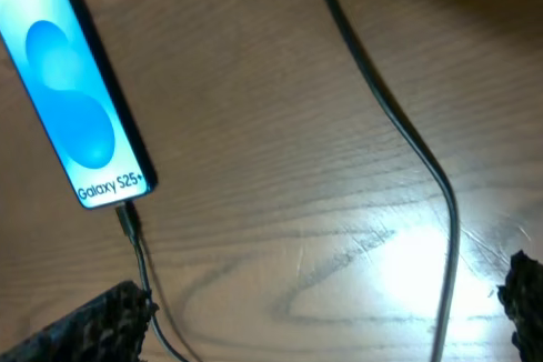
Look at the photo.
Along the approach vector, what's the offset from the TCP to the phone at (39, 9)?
Around 17.4 centimetres forward.
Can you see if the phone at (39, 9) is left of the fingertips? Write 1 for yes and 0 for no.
1
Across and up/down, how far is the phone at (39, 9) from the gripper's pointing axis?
Shift 17.3 centimetres left and 6.9 centimetres up.
